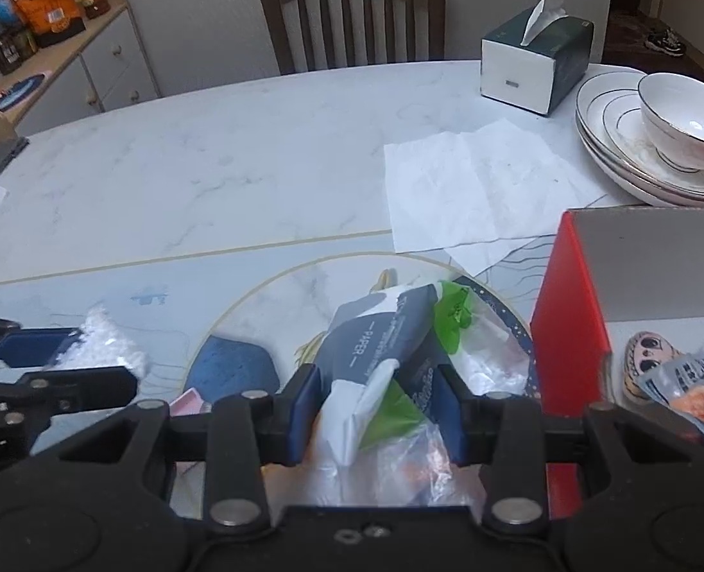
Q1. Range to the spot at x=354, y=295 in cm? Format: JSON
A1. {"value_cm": 34.8}

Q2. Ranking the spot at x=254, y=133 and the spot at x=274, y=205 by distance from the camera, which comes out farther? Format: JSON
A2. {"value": "spot at x=254, y=133"}

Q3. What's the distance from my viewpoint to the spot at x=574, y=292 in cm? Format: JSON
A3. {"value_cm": 21.4}

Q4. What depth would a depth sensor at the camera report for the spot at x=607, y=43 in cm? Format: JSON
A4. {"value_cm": 208.3}

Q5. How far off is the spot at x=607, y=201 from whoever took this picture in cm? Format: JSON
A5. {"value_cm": 37.1}

